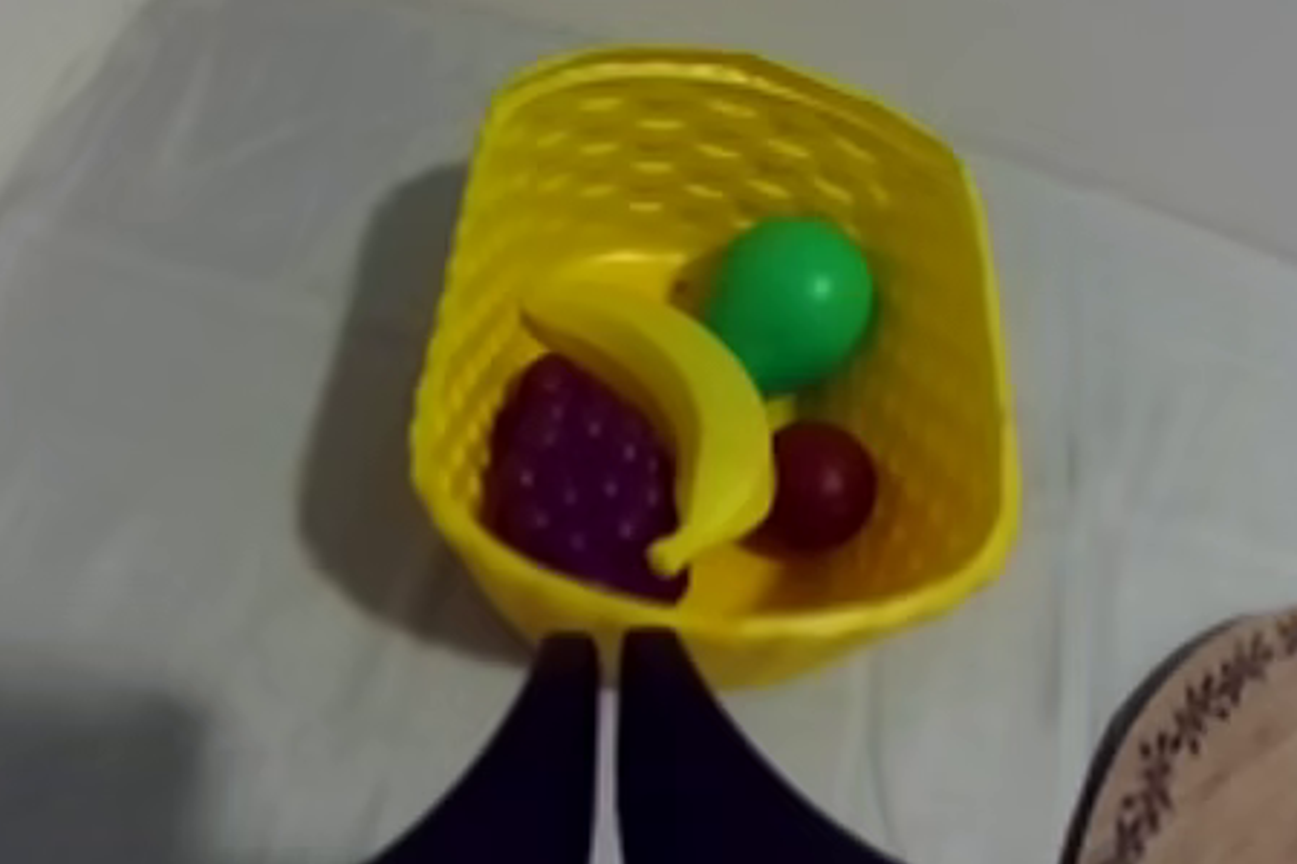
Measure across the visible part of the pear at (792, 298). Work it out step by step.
Real size ~ 7.2 cm
Edges: (738, 235), (849, 364)
Size in the image = sqrt((849 - 738)**2 + (364 - 235)**2) = 170 px
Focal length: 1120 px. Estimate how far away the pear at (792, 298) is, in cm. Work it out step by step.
Depth = focal length * real size / size in the image = 1120 * 7.2 / 170 = 47.4 cm
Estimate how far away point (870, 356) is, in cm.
46.3
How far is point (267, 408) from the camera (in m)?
0.47
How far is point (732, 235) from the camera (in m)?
0.52
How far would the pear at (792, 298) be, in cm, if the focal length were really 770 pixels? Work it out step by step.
Depth = focal length * real size / size in the image = 770 * 7.2 / 170 = 32.6 cm
